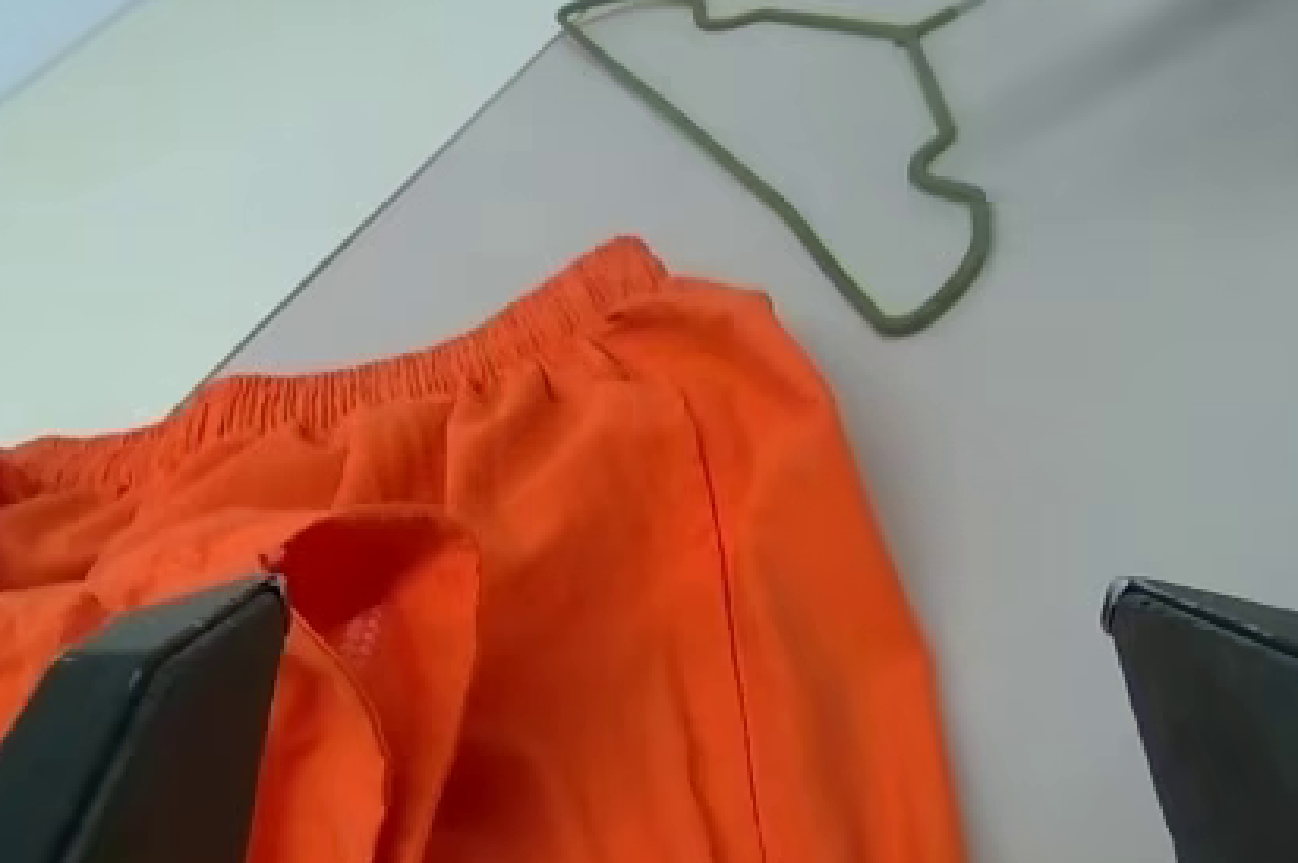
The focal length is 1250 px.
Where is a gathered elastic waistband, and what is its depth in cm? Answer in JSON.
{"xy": [571, 303], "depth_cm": 33.4}
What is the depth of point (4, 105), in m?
0.651
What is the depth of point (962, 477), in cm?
28.5
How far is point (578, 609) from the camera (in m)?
0.267
